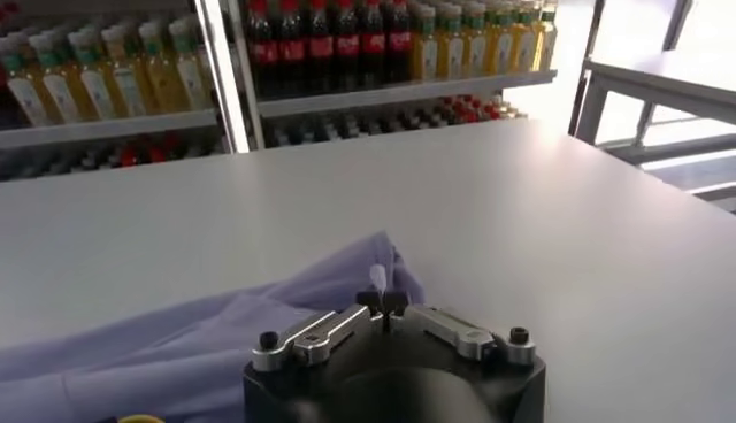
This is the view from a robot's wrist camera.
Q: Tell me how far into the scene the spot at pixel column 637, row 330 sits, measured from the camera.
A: ~239 mm.
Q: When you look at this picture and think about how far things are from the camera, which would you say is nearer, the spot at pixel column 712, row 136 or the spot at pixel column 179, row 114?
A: The spot at pixel column 179, row 114.
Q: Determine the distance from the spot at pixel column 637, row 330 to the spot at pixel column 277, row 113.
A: ~941 mm.
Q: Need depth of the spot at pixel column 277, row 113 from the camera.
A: ~1007 mm.
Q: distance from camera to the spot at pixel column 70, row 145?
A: ~1155 mm.
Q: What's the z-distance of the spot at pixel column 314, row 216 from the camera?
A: ~370 mm.
